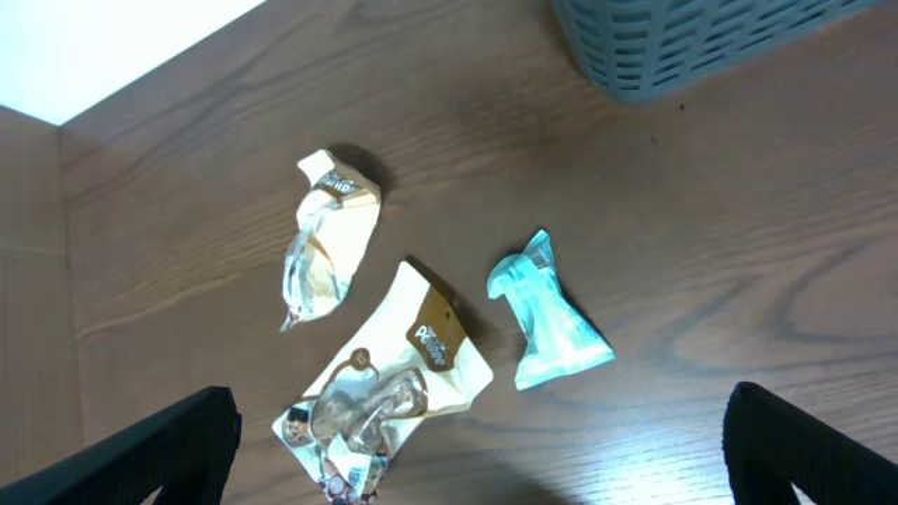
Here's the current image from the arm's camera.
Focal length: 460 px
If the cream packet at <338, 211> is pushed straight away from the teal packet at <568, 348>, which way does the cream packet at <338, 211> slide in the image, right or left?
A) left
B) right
A
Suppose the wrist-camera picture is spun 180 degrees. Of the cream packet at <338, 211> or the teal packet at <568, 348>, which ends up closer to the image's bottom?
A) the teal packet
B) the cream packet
B
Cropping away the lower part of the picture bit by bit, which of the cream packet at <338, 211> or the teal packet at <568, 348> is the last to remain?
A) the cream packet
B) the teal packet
A
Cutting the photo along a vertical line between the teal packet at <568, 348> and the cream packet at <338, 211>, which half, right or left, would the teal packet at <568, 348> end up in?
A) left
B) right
B
